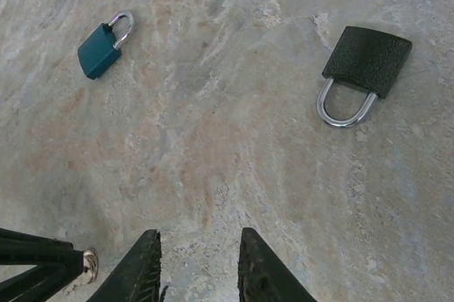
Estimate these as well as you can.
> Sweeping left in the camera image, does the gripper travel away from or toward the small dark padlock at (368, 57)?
away from
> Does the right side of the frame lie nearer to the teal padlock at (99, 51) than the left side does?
no
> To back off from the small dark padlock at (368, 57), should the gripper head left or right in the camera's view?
left
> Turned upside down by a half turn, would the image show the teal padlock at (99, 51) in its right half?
yes
